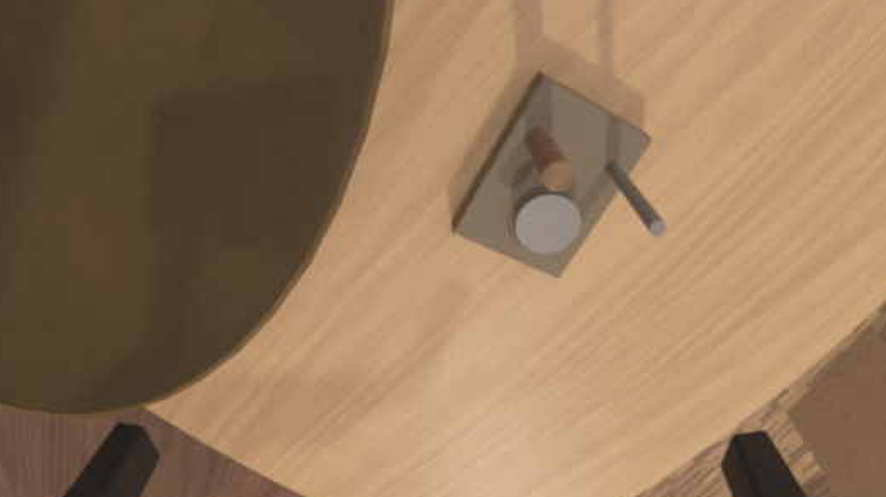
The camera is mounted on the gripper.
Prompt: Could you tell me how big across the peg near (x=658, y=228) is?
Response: 0.2 in

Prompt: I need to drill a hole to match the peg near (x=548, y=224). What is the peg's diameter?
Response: 1.0 in

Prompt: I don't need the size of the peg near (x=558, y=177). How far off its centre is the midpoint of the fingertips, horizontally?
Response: 1.7 in

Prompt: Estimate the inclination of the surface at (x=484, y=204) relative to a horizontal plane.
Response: 0 degrees

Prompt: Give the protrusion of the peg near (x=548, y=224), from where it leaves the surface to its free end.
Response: 0.3 in

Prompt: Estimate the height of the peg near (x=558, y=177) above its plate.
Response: 1.4 in

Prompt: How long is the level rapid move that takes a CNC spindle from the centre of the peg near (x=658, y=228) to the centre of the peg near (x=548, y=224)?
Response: 1.3 in

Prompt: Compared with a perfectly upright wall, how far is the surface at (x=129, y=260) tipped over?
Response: 38 degrees

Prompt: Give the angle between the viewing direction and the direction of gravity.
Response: 30 degrees

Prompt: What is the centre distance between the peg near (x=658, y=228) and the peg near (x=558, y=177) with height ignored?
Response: 1.2 in

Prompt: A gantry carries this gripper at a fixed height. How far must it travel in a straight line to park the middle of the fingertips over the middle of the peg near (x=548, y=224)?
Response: 2.0 in

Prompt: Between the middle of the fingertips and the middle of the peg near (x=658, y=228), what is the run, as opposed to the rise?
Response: 2.8 in

